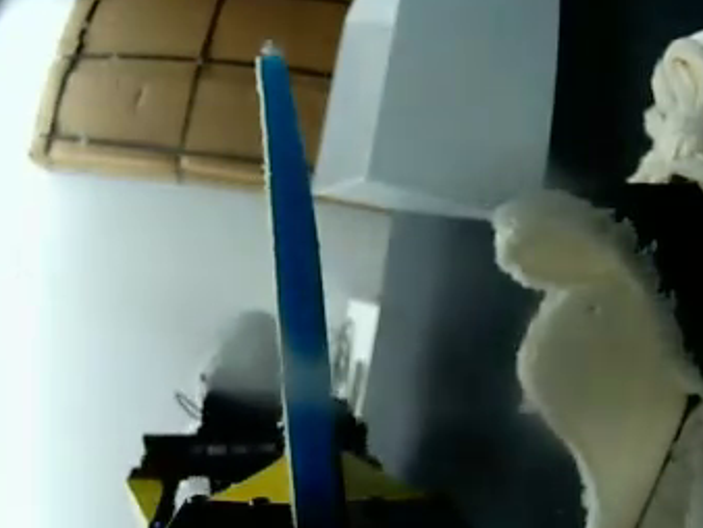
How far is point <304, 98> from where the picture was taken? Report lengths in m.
Looks like 1.385 m.
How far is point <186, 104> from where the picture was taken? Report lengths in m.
Looks like 1.344 m.
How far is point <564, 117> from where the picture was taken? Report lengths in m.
Looks like 0.300 m.
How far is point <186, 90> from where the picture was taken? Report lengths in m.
Looks like 1.344 m.
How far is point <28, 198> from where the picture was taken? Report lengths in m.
Looks like 1.343 m.
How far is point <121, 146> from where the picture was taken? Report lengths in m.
Looks like 1.311 m.
